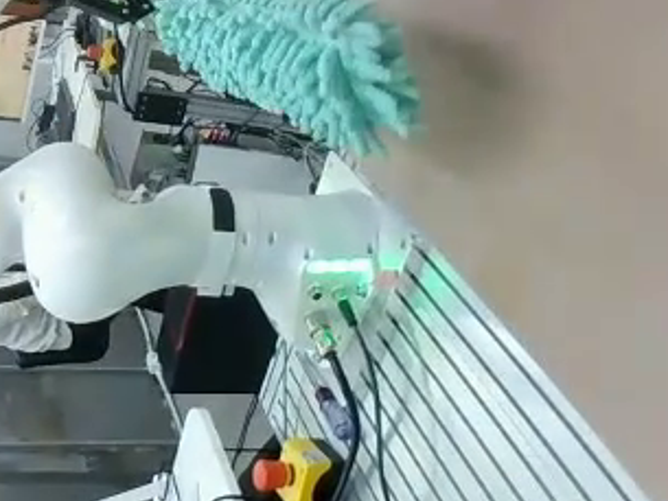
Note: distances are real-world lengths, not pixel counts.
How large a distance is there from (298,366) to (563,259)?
0.657 m

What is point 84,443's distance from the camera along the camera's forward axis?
3.552 meters

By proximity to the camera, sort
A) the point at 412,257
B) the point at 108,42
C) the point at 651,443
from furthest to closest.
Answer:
the point at 108,42
the point at 412,257
the point at 651,443

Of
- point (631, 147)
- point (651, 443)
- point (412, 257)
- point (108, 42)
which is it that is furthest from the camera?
point (108, 42)

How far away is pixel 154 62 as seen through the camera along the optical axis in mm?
2408

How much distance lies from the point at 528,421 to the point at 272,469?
37.1 centimetres

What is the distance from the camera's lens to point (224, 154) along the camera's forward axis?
2.540 m

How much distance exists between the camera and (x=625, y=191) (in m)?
0.426

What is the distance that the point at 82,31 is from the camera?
108.27 inches

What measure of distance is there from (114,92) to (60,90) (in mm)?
882

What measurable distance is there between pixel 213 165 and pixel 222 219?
1768 millimetres

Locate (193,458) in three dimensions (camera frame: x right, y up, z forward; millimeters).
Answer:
(-205, -305, 1122)

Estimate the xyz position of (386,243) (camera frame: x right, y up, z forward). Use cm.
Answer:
(5.9, 0.8, 89.0)

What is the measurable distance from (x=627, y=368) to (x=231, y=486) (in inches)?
27.89

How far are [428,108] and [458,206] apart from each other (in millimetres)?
89

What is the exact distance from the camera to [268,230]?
855 millimetres

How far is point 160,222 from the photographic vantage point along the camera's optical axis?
0.788 metres

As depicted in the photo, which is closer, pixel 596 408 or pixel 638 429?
pixel 638 429

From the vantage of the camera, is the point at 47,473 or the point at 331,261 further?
the point at 47,473

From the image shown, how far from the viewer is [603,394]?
426 millimetres

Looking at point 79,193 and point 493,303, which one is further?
point 79,193

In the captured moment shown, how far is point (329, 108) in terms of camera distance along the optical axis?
48.9cm

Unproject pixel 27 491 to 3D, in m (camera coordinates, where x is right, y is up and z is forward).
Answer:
(-1.359, -1.056, 3.210)
